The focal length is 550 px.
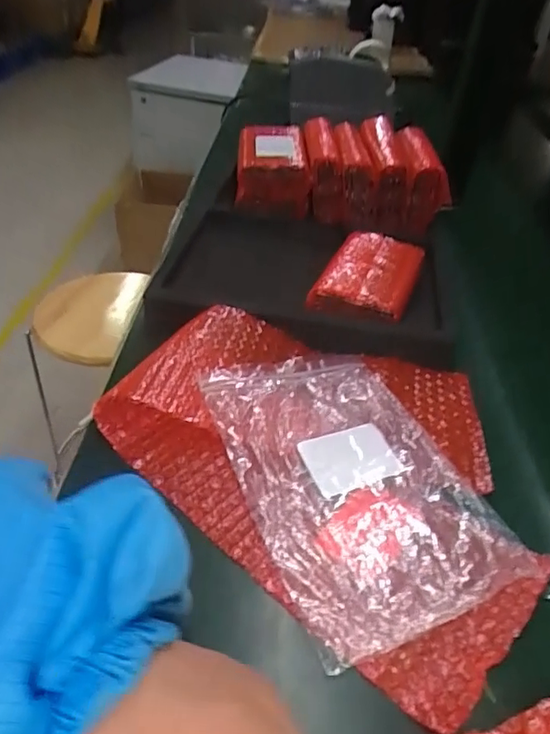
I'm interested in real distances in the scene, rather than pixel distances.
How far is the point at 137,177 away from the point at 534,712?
6.748 feet

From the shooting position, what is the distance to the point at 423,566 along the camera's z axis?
352mm

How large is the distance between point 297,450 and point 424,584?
0.13 meters

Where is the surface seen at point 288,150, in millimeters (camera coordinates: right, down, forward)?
(18, -279, 712)

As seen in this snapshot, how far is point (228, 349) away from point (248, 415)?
0.253 ft

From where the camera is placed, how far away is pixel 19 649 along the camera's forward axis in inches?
6.80

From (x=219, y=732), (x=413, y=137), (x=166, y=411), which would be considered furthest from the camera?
(x=413, y=137)

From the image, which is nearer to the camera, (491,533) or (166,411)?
(491,533)

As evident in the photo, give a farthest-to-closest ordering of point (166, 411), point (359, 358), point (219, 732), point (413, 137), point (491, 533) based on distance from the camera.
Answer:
point (413, 137) > point (359, 358) > point (166, 411) > point (491, 533) > point (219, 732)

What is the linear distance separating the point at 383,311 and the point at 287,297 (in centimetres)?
33.3

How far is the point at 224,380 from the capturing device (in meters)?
0.45

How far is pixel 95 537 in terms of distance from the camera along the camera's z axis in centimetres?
21.2

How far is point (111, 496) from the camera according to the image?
222 mm

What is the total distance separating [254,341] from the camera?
499 millimetres

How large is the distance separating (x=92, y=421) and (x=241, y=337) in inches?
5.74

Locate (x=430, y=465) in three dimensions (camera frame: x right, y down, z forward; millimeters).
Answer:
(117, 74, 415)

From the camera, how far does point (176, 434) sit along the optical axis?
1.399 ft

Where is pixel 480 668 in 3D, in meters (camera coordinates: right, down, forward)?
(0.114, 0.167, 0.307)

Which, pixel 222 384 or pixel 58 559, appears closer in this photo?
pixel 58 559

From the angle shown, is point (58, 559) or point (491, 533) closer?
point (58, 559)

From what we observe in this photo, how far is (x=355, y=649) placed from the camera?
1.023 feet

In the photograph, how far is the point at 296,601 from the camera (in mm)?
332

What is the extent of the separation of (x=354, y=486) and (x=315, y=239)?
1.459ft
